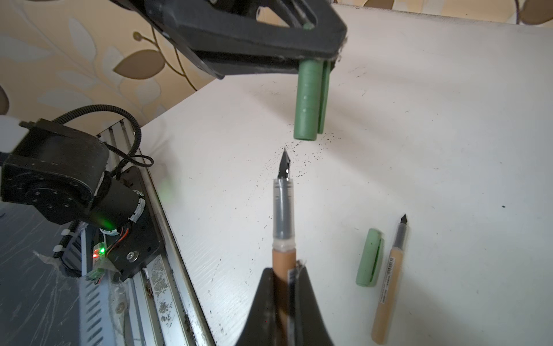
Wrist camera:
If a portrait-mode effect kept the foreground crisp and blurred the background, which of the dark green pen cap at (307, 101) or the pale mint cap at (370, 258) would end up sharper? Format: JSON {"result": "the dark green pen cap"}
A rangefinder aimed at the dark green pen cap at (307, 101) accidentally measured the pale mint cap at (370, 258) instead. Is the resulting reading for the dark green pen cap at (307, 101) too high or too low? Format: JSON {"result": "too high"}
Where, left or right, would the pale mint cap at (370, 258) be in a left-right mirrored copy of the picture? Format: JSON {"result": "left"}
